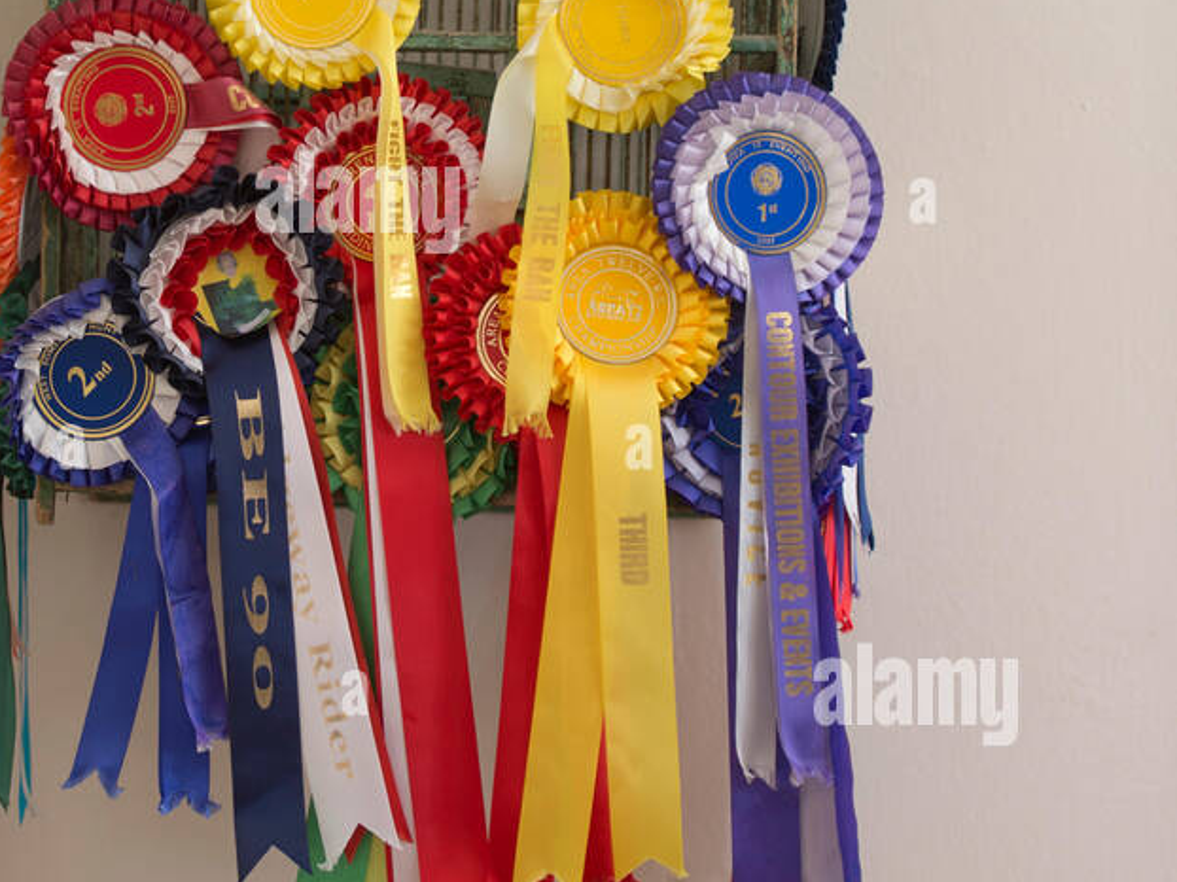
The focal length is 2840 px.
Planning a pinch grasp on the purple rosette at [791, 176]: how wide is it?
Answer:
10 centimeters
Estimate the real-world distance between the white and red rosette at [125, 103] and the yellow rosette at [612, 546].
Answer:
29 centimeters
